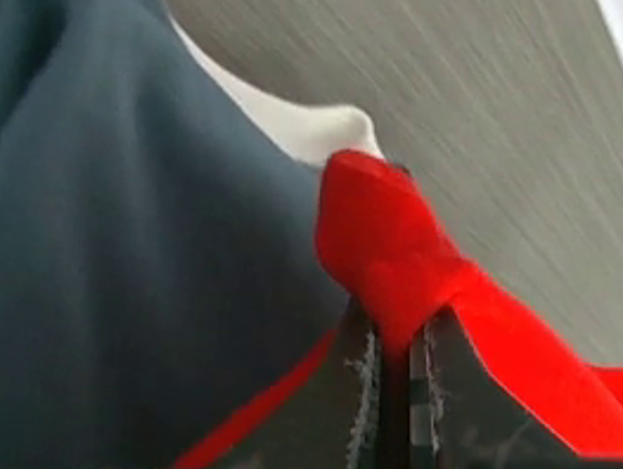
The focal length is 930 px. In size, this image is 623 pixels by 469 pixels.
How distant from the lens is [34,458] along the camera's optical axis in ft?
0.699

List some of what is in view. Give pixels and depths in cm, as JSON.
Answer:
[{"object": "grey-blue shirt", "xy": [46, 226], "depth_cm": 19.8}]

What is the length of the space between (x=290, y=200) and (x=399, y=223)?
0.118 metres

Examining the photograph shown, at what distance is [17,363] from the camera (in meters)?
0.206

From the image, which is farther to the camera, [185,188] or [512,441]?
[185,188]

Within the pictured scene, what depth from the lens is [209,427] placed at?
256 millimetres

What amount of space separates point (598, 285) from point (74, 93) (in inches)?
22.44

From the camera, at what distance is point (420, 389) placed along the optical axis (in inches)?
3.88

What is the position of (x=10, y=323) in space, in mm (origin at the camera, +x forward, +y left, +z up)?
(201, 61, -18)

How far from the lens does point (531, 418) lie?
8.9 centimetres

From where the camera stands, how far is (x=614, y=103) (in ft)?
1.985

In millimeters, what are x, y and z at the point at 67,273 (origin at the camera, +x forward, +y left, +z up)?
(208, 52, -8)

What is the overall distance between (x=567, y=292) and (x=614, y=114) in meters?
0.132

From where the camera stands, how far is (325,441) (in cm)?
8.4

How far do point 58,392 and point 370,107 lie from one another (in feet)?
0.795

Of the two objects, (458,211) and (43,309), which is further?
(458,211)

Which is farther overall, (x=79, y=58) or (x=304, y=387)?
(x=79, y=58)

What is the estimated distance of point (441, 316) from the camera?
0.407 feet
